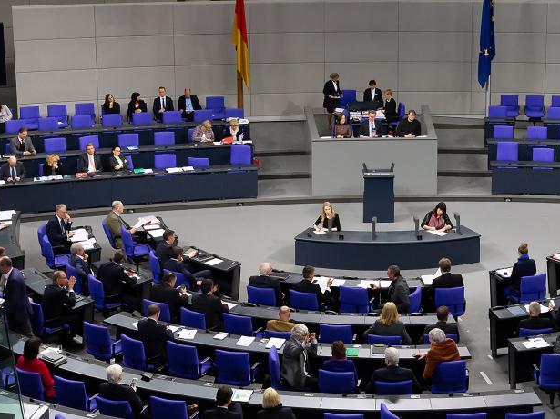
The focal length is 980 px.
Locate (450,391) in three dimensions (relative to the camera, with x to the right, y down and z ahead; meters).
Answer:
(1.94, 2.07, 11.15)

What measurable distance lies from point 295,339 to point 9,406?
4283 mm

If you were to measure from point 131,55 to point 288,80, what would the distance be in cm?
409

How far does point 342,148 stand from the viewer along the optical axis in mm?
20646

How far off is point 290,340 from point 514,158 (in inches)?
455

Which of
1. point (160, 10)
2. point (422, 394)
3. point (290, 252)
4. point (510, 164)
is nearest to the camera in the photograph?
point (422, 394)

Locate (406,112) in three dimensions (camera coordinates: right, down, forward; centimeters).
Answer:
(328, -252, 2535)

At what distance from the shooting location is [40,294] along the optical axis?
1352 centimetres

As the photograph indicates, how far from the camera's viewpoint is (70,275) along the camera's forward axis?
46.9 feet

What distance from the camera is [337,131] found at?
21286mm

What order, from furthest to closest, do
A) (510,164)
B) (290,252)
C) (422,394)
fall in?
(510,164) → (290,252) → (422,394)

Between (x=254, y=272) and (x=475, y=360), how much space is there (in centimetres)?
480

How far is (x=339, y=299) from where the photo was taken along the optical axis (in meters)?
14.1

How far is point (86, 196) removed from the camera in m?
19.9

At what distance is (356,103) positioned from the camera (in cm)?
2336

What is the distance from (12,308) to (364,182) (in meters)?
8.54

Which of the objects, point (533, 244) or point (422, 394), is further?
point (533, 244)

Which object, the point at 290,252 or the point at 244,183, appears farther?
the point at 244,183

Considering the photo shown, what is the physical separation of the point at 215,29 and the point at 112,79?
291 cm

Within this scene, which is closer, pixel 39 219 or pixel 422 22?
pixel 39 219

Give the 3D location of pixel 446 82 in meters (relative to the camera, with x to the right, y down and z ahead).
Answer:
(4.34, -3.32, 25.52)

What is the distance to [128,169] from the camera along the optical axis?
20.4m

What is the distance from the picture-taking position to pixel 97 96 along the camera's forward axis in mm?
24546
